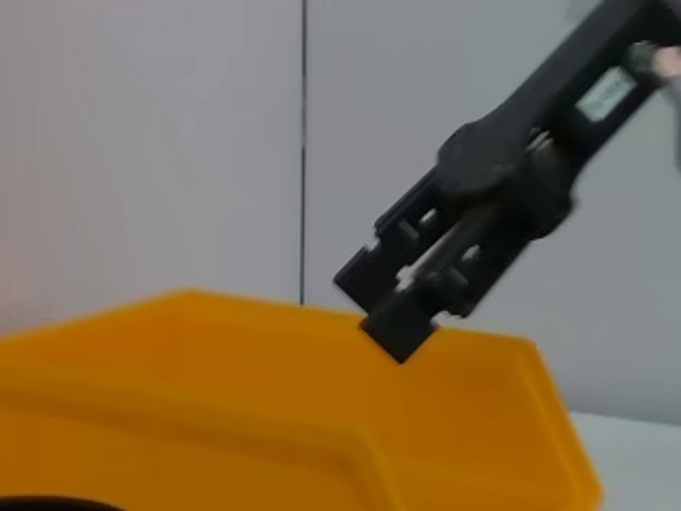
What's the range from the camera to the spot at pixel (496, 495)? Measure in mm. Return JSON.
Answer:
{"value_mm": 538}
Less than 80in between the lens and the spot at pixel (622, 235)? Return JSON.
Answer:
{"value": true}
